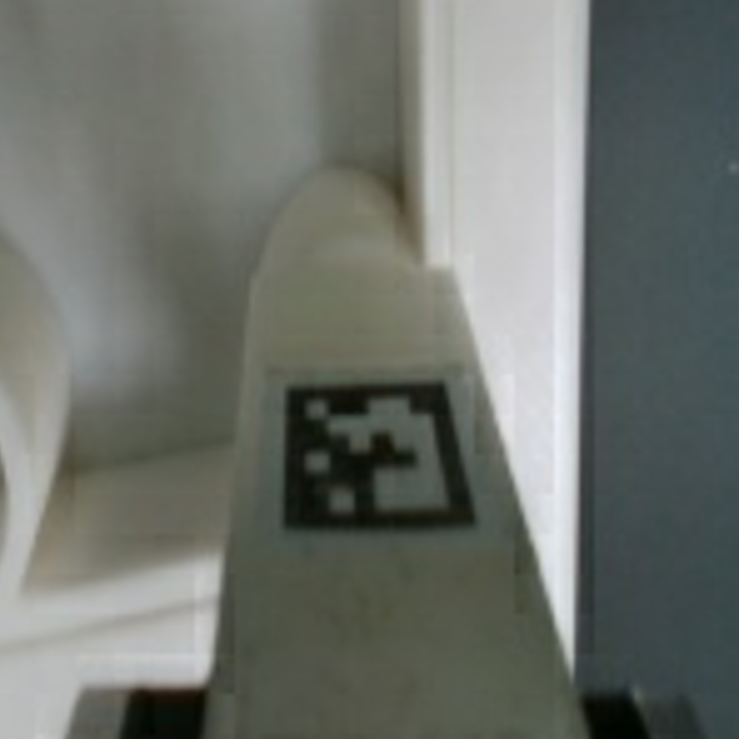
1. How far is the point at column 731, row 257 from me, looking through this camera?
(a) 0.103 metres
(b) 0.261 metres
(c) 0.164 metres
(c) 0.164 metres
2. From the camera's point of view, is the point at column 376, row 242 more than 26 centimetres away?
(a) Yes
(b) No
(b) No
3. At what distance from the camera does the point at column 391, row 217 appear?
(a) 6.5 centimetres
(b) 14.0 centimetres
(b) 14.0 centimetres
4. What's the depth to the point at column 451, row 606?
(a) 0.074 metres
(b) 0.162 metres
(a) 0.074 metres
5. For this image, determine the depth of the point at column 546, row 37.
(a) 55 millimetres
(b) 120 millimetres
(b) 120 millimetres
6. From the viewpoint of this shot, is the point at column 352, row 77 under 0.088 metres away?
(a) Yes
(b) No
(b) No
